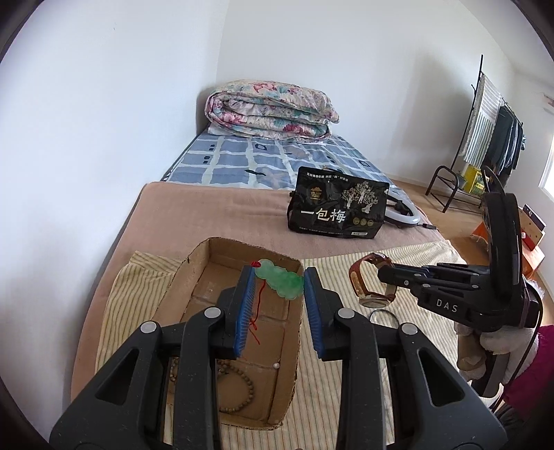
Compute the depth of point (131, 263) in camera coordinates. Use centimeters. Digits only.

32.3

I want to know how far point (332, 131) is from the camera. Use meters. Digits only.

1.625

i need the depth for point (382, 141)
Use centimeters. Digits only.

170.6

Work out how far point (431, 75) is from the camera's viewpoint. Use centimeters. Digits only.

130.0

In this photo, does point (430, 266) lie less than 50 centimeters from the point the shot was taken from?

Yes.

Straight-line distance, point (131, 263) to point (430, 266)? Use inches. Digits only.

18.2

